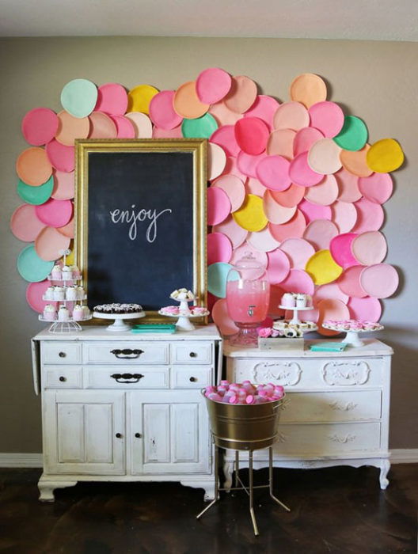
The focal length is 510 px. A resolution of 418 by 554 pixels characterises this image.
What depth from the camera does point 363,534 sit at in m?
2.39

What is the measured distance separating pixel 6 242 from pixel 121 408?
48.8 inches

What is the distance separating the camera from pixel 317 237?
3072 mm

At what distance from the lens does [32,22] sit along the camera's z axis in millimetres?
2828

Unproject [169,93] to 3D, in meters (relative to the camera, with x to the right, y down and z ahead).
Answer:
(-0.23, -1.08, 3.00)

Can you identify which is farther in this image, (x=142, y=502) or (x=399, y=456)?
(x=399, y=456)

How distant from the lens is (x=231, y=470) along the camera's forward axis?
8.98 ft

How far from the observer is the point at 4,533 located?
2400 millimetres

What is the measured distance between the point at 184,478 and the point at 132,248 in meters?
1.31

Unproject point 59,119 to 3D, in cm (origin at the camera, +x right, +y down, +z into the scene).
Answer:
(-88, -93, 301)

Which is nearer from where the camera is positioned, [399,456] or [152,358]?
[152,358]

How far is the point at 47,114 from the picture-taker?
118 inches

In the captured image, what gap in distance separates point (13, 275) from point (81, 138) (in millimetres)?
915

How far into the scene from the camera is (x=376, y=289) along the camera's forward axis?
308 centimetres

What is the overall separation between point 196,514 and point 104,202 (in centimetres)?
177

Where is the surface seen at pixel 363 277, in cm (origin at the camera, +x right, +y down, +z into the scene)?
(93, 0, 307)

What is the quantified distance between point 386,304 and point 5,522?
2.40 meters

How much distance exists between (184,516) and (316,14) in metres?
2.70

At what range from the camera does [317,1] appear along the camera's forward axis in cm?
257

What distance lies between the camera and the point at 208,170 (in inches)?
119
